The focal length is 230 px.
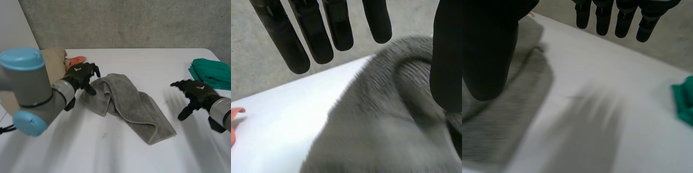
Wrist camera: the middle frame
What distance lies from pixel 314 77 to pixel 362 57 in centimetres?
18.4

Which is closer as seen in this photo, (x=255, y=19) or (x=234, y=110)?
(x=234, y=110)

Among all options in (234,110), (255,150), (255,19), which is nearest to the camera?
(255,150)

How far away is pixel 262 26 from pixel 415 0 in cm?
50.0

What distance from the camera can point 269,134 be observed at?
15.26 inches

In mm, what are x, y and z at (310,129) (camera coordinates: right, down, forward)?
(-58, 69, 373)

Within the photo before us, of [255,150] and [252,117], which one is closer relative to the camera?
[255,150]

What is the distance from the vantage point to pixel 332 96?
0.481 m

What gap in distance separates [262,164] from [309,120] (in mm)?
110

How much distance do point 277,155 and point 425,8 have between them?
70.6cm

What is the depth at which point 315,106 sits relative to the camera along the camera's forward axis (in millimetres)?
450

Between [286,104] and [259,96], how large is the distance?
0.457 feet

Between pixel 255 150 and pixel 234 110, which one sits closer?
pixel 255 150

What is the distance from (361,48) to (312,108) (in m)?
0.345

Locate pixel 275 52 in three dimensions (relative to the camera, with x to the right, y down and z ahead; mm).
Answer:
(-188, -91, 627)

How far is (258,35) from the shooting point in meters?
0.601

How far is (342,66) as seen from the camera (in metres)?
0.692

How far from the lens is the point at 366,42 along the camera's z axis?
727 millimetres

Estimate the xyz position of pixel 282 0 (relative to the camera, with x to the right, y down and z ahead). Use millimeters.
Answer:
(-165, -222, 601)

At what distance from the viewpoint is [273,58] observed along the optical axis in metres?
0.631

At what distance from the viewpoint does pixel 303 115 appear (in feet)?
1.393

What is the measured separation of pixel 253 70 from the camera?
0.618 metres

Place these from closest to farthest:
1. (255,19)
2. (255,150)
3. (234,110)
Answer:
(255,150), (234,110), (255,19)
